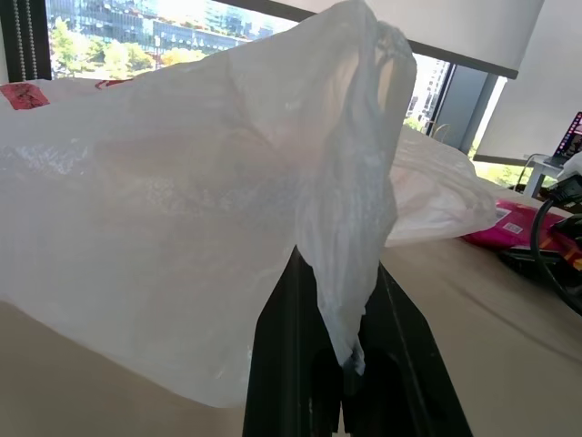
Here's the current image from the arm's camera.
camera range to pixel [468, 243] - 35.4 cm
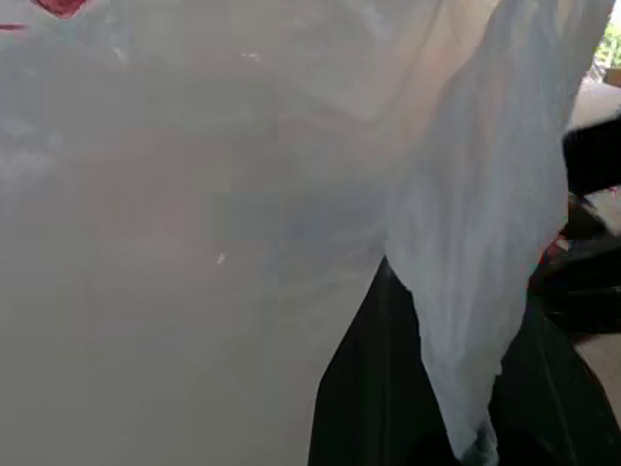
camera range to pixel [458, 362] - 6.1 cm
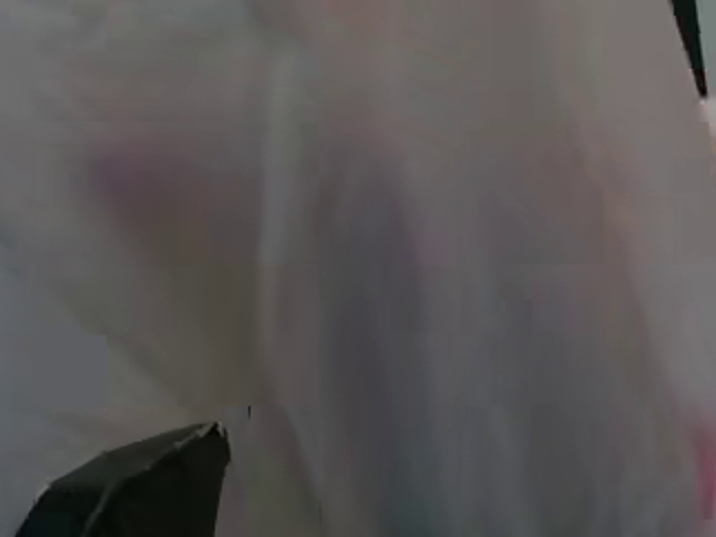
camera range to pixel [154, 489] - 8.2 cm
